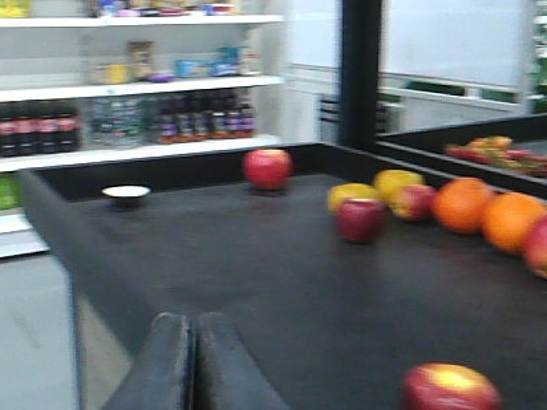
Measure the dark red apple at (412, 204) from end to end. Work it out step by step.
Actual span: about 6.4 cm
Edge pixels: (412, 185), (412, 220)
Apparent span = 220 - 185 = 35 px
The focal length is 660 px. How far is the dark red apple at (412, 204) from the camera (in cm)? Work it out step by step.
Distance from the camera = focal length * actual span / apparent span = 660 * 6.4 / 35 = 120.7 cm
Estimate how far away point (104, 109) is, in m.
3.22
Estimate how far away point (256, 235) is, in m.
1.12
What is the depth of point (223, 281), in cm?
92.5
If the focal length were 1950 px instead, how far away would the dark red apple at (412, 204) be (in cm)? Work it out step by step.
Distance from the camera = focal length * actual span / apparent span = 1950 * 6.4 / 35 = 356.6 cm
